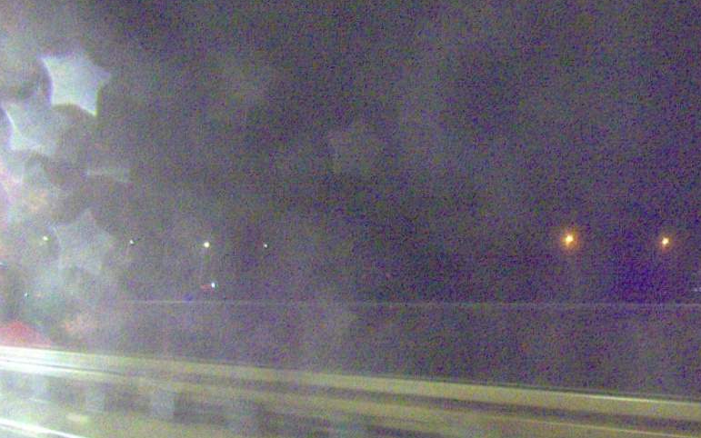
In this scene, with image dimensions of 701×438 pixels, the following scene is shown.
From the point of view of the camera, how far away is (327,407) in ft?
23.7

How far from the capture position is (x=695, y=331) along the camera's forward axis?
27.1 feet

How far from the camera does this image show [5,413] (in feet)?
35.4

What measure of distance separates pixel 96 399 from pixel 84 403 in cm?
106

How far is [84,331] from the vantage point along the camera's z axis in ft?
52.3

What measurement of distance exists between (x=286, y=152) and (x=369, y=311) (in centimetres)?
864

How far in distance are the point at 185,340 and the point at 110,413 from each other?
12.1ft

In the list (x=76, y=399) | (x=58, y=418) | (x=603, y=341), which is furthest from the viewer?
(x=76, y=399)

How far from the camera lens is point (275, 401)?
7673 millimetres

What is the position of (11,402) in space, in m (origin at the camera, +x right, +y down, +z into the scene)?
(-4.41, 2.30, 11.58)

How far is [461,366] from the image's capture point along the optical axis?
9954 mm

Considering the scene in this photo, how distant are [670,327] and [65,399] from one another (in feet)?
24.2

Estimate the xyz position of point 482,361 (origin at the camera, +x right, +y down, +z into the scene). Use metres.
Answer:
(1.42, 1.51, 9.82)

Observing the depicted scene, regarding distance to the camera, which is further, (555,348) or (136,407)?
(136,407)

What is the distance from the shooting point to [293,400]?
7538mm

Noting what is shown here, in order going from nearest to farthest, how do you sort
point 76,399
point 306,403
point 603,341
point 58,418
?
point 306,403 < point 603,341 < point 58,418 < point 76,399

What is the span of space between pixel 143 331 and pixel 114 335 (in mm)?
829

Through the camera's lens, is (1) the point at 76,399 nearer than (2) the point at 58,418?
No

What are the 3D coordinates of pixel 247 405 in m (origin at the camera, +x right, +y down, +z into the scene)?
(-0.94, 1.62, 8.04)

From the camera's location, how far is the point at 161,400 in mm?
10844

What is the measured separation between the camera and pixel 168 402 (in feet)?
30.3

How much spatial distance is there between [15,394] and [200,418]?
3829 mm
